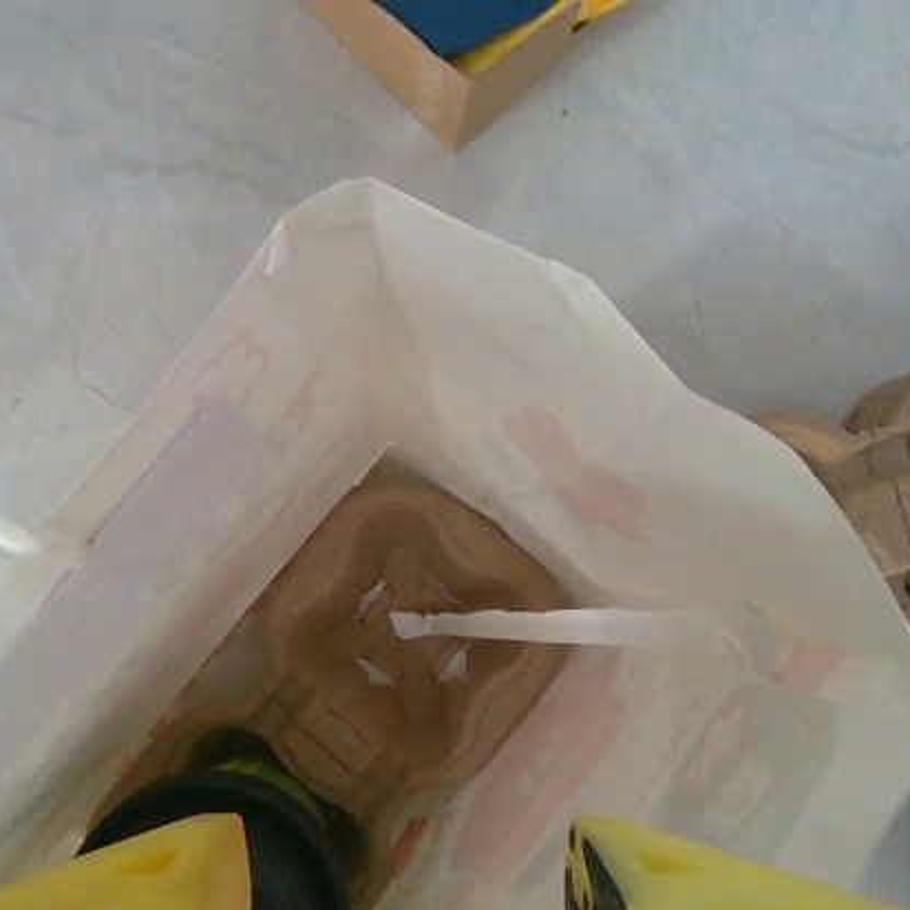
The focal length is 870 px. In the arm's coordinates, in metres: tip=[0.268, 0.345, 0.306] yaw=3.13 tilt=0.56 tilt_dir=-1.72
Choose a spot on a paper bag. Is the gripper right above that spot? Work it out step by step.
Paper bag: at (383, 325)
Going straight down, the gripper lands at: (349, 685)
Offset right in the image ≈ 0.003 m
Offset up in the image ≈ 0.085 m
Image right, in the arm's axes = (cos(yaw), sin(yaw)) = (cos(3.13), sin(3.13)) = (-1.000, 0.012)
Image up, in the arm's axes = (-sin(yaw), cos(yaw)) = (-0.012, -1.000)
Move = offset right × image right + offset up × image up = 0.003 × (-1.000, 0.012) + 0.085 × (-0.012, -1.000) = (-0.004, -0.085) m
Target = tip + move = (0.268, 0.345) + (-0.004, -0.085) = (0.264, 0.260) m
Length of the move = √((-0.004)² + (-0.085)²) = 0.085 m
Lined up (within 0.02 m)? 0.085 ≥ 0.02, so no
